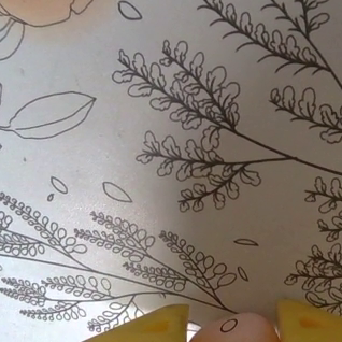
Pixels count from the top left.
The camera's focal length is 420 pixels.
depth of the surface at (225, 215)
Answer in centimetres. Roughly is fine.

Approx. 9 centimetres

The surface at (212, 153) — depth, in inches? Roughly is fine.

Approx. 3 inches

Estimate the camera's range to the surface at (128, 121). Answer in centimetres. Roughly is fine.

Approx. 9 centimetres

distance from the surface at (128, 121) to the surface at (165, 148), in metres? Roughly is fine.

Approx. 0.01 metres

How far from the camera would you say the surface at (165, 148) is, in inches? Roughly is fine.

Approx. 3 inches

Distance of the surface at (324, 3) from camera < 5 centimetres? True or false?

False

